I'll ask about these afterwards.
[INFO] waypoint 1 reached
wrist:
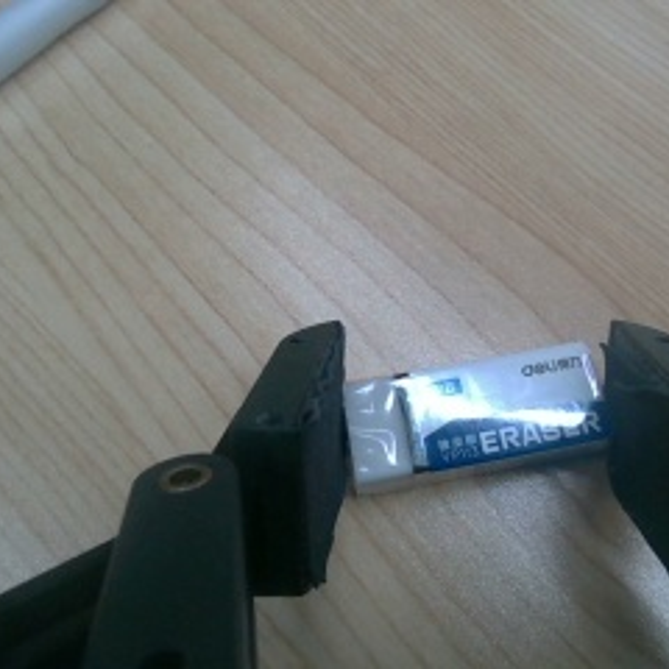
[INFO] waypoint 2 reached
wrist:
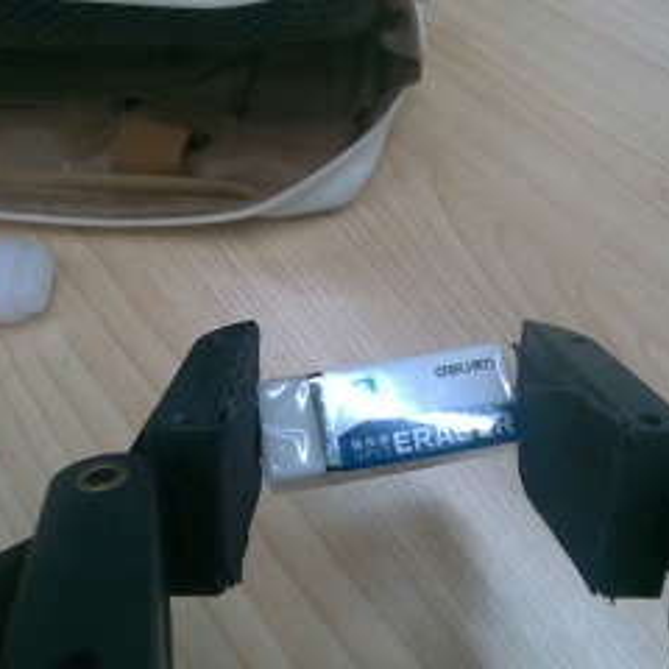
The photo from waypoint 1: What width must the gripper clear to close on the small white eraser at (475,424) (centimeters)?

approximately 1.5 centimeters

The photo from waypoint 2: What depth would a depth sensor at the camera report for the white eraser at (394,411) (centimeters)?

approximately 8.5 centimeters

